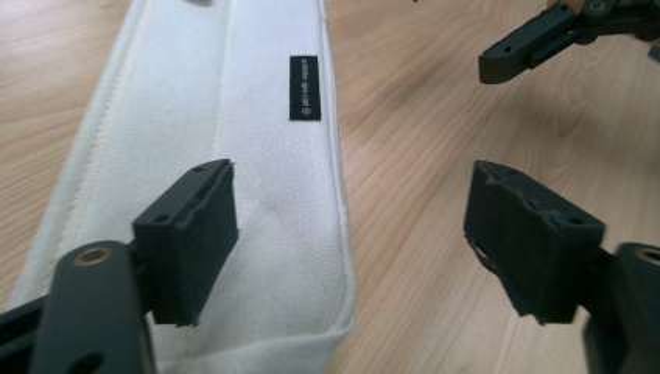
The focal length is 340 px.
Question: What's the straight distance from point <337, 326> over to point <109, 122> (cm)?
Answer: 14.6

Question: which one closer to camera, point <75, 91> or point <514, 111>?
Answer: point <75, 91>

Question: Between point <226, 279> and point <473, 131>, which is at greater depth?
Answer: point <473, 131>

